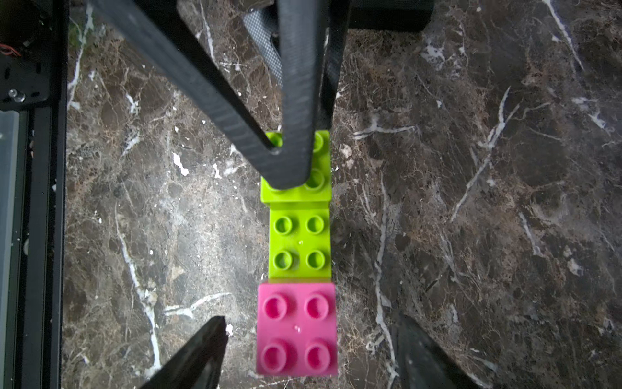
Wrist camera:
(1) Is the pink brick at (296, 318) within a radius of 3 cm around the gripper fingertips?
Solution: Yep.
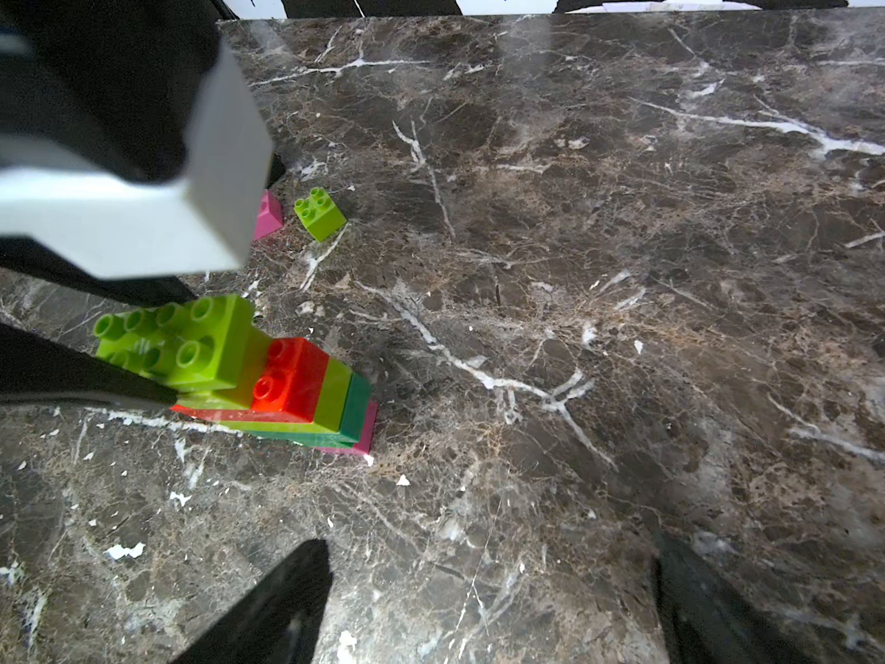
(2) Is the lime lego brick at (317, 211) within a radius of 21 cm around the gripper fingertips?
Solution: Nope.
